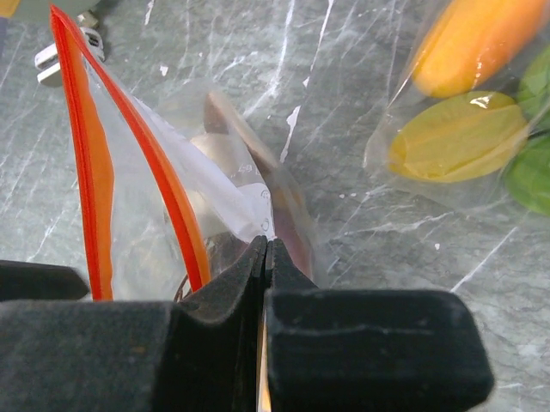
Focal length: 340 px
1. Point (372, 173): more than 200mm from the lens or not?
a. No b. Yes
b. Yes
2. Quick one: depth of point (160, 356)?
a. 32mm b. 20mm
a. 32mm
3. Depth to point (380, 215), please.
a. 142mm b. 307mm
b. 307mm
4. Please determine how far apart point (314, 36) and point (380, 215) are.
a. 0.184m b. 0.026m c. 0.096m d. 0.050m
a. 0.184m
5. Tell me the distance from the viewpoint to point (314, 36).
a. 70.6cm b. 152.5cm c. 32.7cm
c. 32.7cm
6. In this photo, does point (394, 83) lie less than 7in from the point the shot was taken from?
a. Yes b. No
b. No
